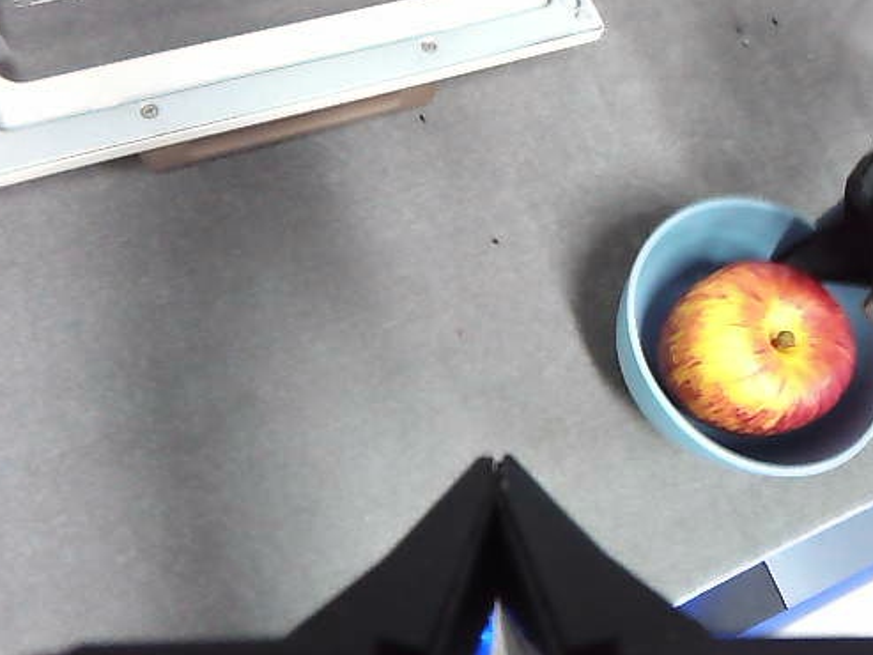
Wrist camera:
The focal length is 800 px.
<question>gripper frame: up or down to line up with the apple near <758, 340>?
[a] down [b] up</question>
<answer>[a] down</answer>
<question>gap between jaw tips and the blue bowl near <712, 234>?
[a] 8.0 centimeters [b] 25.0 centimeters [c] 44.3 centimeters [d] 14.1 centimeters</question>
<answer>[b] 25.0 centimeters</answer>
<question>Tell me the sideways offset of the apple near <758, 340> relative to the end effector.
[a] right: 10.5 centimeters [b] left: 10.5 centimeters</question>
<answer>[a] right: 10.5 centimeters</answer>
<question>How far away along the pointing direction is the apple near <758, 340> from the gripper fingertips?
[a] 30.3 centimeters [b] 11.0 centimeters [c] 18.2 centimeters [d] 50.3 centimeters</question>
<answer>[c] 18.2 centimeters</answer>
